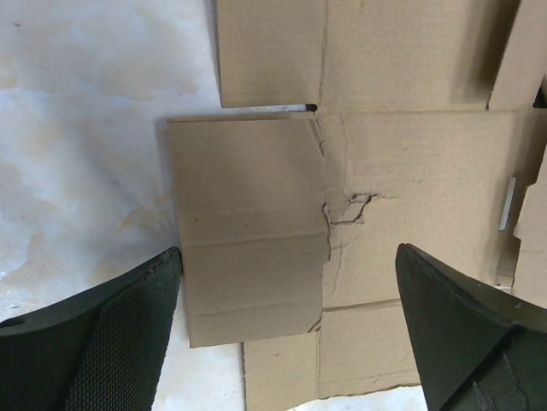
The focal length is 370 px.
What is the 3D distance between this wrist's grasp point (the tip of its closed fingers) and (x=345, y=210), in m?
0.04

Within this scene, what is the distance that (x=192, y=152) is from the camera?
146 millimetres

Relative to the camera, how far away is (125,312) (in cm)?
9.6

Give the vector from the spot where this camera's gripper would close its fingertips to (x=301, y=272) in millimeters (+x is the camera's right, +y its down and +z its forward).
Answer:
(6, 12, 23)

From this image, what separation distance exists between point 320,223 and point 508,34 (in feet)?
0.37

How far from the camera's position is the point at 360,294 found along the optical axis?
183mm

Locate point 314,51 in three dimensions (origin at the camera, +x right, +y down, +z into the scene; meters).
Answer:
(0.017, -0.063, 0.151)

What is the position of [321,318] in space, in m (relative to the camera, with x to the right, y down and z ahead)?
(0.025, 0.057, 0.185)

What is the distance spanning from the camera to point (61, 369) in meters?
0.07

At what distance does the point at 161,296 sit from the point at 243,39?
0.324 ft

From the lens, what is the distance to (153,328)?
0.12 meters

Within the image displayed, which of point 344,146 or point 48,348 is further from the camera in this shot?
point 344,146

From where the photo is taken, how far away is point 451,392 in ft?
0.30

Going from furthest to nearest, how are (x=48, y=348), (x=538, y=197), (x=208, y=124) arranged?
(x=538, y=197) > (x=208, y=124) > (x=48, y=348)

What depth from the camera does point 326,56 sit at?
5.65 inches

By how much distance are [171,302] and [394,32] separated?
5.28 inches

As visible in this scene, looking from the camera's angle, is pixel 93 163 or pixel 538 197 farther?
pixel 538 197

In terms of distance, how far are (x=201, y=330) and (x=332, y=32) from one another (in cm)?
13.8

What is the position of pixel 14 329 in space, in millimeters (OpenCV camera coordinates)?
(-45, 21, 65)

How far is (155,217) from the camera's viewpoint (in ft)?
0.48

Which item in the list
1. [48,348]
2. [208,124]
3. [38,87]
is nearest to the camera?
[48,348]

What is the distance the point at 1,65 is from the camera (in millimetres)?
118

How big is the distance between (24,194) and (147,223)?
4.1cm

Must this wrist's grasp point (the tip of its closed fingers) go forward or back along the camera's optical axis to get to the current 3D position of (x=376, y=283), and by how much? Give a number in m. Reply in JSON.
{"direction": "forward", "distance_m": 0.033}

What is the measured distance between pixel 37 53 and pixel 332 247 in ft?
0.44

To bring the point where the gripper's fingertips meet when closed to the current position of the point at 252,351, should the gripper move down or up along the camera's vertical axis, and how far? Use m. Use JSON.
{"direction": "down", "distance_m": 0.052}
